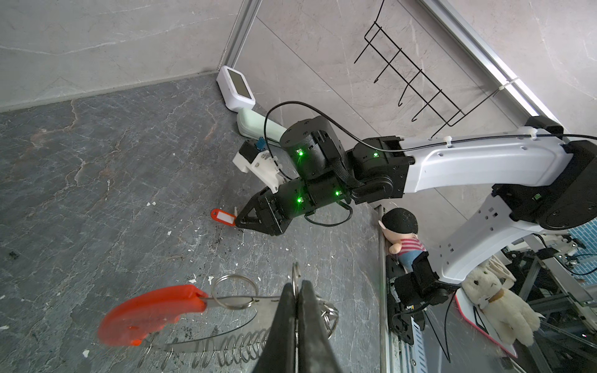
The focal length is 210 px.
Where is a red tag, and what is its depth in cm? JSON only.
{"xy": [220, 215], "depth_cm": 36.8}
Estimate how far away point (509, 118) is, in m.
0.56
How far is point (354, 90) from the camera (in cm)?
64.2
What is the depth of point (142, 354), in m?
0.23
